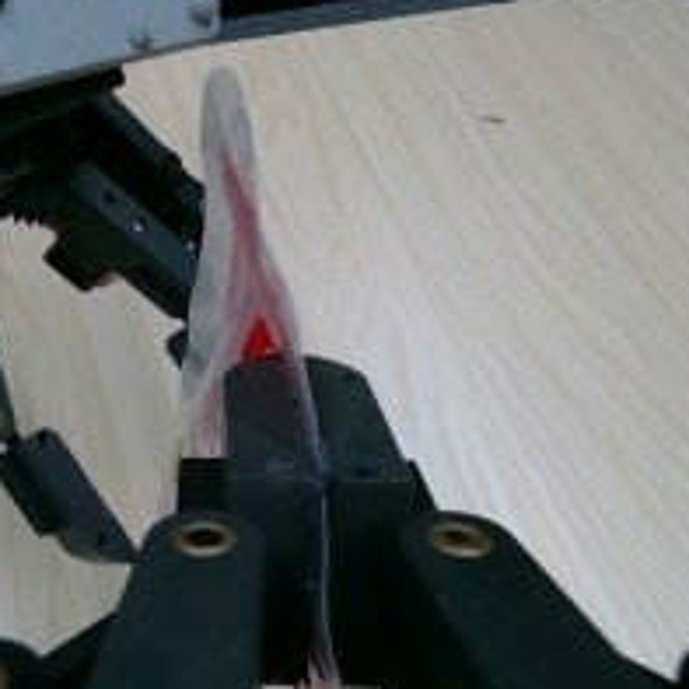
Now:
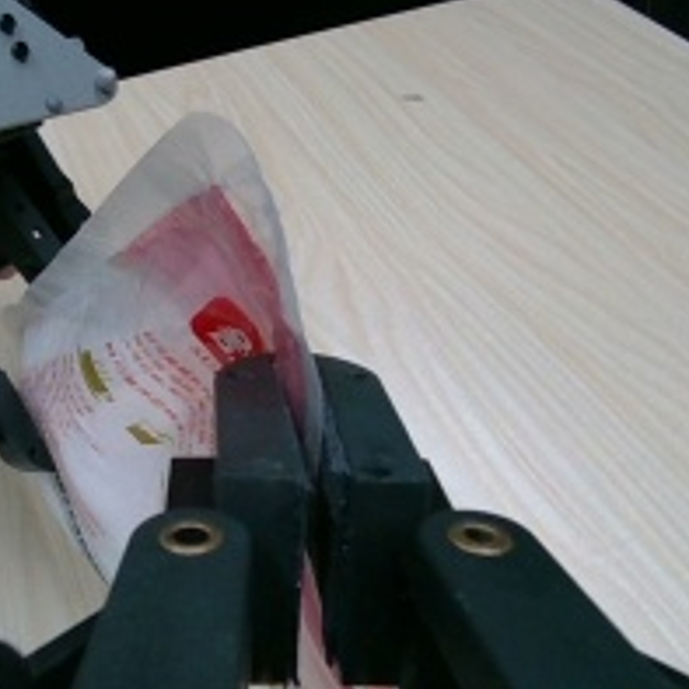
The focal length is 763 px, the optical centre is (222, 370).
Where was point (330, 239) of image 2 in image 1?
[389, 286]
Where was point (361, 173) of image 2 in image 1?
[429, 207]
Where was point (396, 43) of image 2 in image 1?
[482, 45]
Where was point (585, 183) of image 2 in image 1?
[658, 254]
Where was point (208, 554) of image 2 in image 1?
on the gripper
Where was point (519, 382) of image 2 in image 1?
[561, 483]
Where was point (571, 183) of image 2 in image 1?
[644, 252]
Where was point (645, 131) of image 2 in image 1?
out of view
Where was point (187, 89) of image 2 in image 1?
[253, 72]
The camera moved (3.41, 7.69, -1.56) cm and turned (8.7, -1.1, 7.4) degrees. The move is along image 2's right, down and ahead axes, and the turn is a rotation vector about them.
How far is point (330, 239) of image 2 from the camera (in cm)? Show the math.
In image 1: (389, 286)
Lens distortion: small
Without the rotation = (389, 286) rotated by (-8.7, 1.1, -7.4) degrees = (398, 380)
Parallax in y = 380 - 239 = 141 px
Pixels from centre = 380 - 370 = 10 px
Depth = (focal length * move down - pixels from centre * move ahead) / parallax = (763 * 7.69 - 10 * (-1.56)) / 141 = (5867.47 - (-15.6)) / 141 = 5883.07 / 141 = 41.7 cm
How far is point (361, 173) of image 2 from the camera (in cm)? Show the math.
In image 1: (429, 207)
Lens distortion: small
Without the rotation = (429, 207) rotated by (-8.7, 1.1, -7.4) degrees = (425, 299)
Parallax in y = 299 - 173 = 126 px
Pixels from centre = 299 - 370 = -71 px
Depth = (focal length * move down - pixels from centre * move ahead) / parallax = (763 * 7.69 - (-71) * (-1.56)) / 126 = (5867.47 - 110.76) / 126 = 5756.71 / 126 = 45.7 cm
